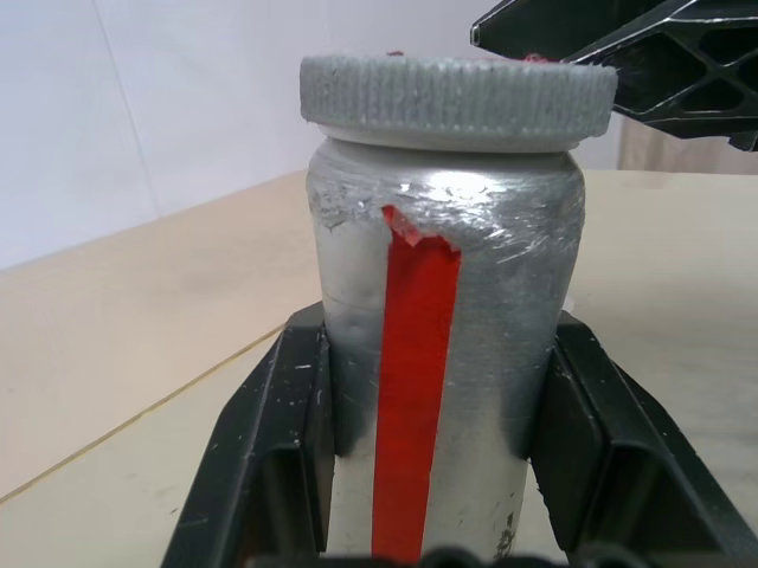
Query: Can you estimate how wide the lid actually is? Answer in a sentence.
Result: Width-wise, the lid comes in at 0.4 inches.
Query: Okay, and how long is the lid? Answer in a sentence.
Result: The overall length of the lid works out to 1.6 inches.
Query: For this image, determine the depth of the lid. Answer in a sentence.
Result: The estimated depth of the lid from the camera is 2.2 inches.
